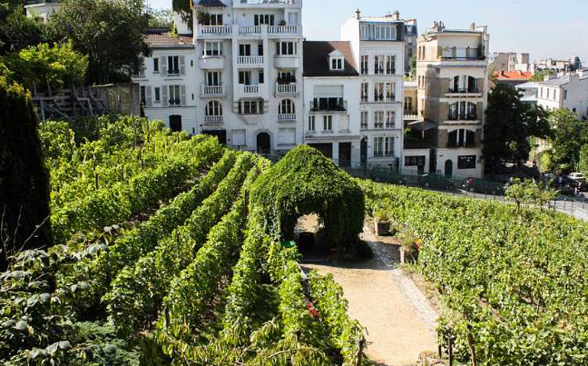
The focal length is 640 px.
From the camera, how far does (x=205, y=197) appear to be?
2822 centimetres

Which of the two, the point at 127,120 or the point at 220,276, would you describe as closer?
the point at 220,276

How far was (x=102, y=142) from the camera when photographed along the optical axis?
3077 cm

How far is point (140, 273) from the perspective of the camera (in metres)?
15.5

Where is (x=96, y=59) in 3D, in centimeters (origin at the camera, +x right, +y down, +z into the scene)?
(-1351, -845, 4403)

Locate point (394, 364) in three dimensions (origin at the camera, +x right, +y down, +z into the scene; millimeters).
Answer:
(2450, 4432, 15594)

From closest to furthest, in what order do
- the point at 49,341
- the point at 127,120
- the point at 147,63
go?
the point at 49,341 → the point at 127,120 → the point at 147,63

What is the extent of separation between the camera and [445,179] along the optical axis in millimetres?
52742

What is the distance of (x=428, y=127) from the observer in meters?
59.3

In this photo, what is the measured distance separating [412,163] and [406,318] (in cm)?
4018

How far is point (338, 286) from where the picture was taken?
57.9ft

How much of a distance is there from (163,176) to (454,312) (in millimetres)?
14356

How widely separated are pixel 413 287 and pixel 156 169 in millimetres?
12079

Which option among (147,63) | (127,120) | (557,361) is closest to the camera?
(557,361)

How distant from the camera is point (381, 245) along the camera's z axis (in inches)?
1088

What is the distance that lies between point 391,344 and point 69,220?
9634 millimetres

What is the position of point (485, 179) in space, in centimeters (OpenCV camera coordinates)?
(1762, -34, 5860)

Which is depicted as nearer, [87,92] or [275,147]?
[87,92]

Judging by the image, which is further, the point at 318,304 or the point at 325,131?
the point at 325,131

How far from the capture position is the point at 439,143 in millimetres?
57742

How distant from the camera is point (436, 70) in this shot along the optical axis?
5786cm

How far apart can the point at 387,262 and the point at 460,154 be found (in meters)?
35.3

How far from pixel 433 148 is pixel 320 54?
13486mm
